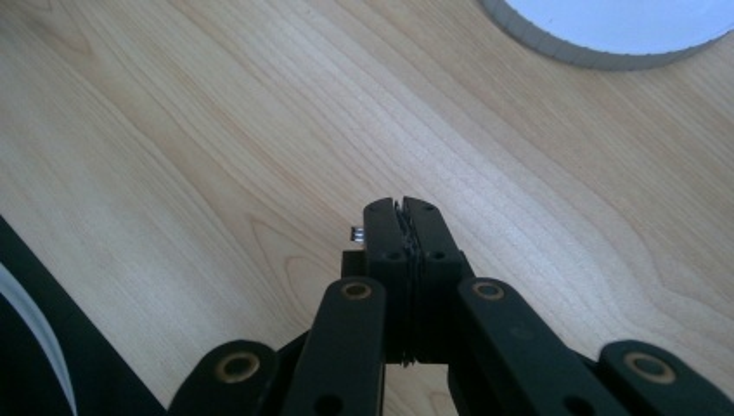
(1) Now determine: the spot at (409,255) or the spot at (357,170), which is farther from the camera?
Solution: The spot at (357,170).
(2) Which has the larger distance to the camera, the spot at (537,172) or the spot at (322,309)?
Solution: The spot at (537,172).
(3) Estimate the camera's range to the spot at (274,71). I need it in cm.
Solution: 21.2 centimeters.
(4) Range to the spot at (354,205)? I need it in cm.
Solution: 20.0 centimeters.
(5) Please tell me the depth of the spot at (395,165) as seen from the camera. I need it in cm.
Solution: 20.1 centimeters.
